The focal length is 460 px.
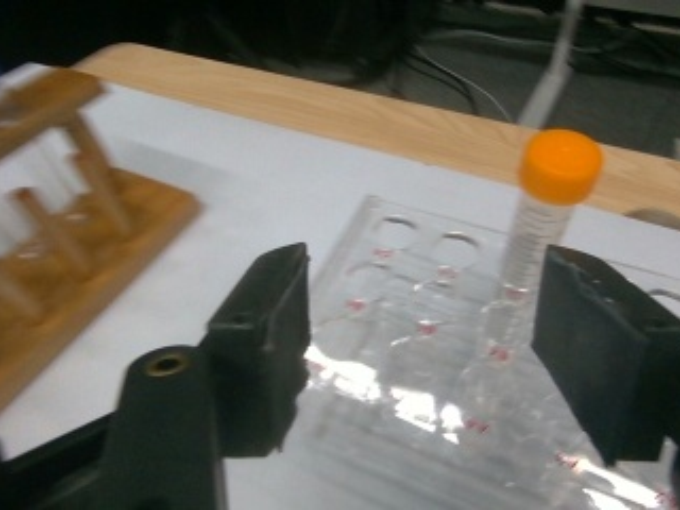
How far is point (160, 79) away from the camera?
462mm

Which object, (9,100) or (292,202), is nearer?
(9,100)

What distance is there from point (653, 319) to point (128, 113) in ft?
1.333

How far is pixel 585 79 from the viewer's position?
1.498 m

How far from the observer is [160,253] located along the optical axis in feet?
0.915

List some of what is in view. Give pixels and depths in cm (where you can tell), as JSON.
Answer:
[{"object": "orange-capped tube", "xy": [553, 200], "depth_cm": 12.2}, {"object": "clear plastic rack", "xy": [406, 319]}]

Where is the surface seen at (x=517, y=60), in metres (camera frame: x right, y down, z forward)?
(0.643, -0.705, 1.620)

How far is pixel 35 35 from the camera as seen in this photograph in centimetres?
109.3

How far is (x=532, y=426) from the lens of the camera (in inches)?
4.95

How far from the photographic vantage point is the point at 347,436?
197mm

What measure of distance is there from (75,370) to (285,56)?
4.671 feet

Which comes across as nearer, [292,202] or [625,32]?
[292,202]

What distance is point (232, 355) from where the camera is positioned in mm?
71

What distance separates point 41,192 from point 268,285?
12.31 inches

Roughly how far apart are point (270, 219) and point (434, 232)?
0.141 m

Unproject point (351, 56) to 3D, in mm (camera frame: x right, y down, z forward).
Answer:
(40, -644, 1495)

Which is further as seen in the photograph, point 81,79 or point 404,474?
point 81,79

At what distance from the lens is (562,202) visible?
0.122 m
